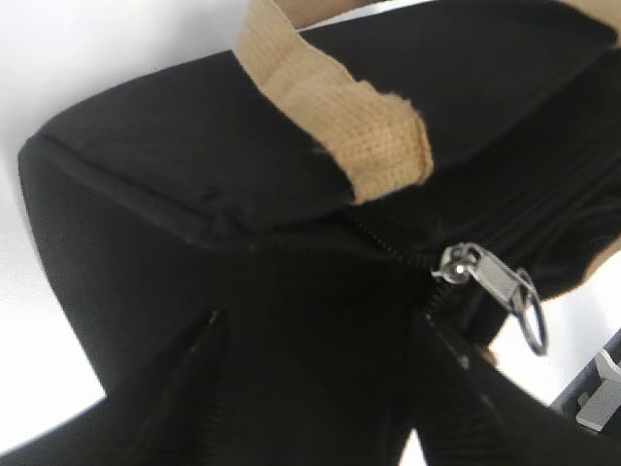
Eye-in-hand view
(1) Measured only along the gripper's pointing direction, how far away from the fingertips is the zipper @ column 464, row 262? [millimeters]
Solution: roughly 9 millimeters
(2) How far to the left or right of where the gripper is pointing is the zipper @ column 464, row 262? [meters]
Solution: 0.036 meters to the right
